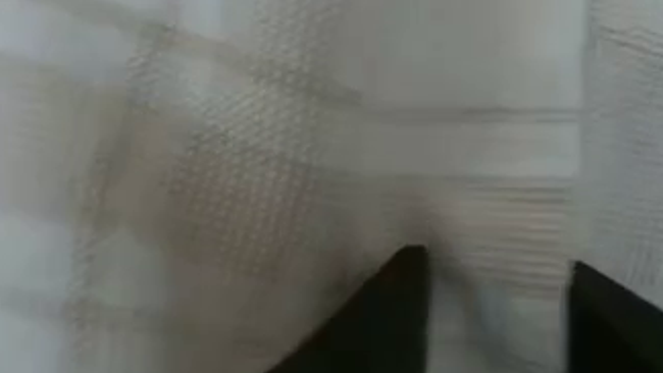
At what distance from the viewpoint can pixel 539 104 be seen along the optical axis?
0.365 feet

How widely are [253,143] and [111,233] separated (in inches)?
1.11

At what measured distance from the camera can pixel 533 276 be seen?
0.110m

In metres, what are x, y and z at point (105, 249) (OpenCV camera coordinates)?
(-0.037, 0.010, 0.117)

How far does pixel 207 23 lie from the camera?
0.113 metres

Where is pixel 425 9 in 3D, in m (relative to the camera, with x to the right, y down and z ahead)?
(0.017, -0.031, 0.115)

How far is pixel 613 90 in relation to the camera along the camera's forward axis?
115mm

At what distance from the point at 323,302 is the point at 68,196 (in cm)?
4.6

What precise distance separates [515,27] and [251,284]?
64 mm

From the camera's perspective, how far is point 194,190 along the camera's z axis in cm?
11.5

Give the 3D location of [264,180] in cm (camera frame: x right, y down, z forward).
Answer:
(-1.1, -0.1, 11.4)

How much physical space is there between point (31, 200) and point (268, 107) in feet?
0.138

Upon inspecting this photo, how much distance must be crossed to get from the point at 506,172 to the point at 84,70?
0.239ft

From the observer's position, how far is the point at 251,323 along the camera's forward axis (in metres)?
0.117

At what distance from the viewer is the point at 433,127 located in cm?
11.5

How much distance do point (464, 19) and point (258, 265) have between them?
0.056 meters

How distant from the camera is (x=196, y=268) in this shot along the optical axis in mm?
117

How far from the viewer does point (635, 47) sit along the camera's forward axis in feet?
0.373
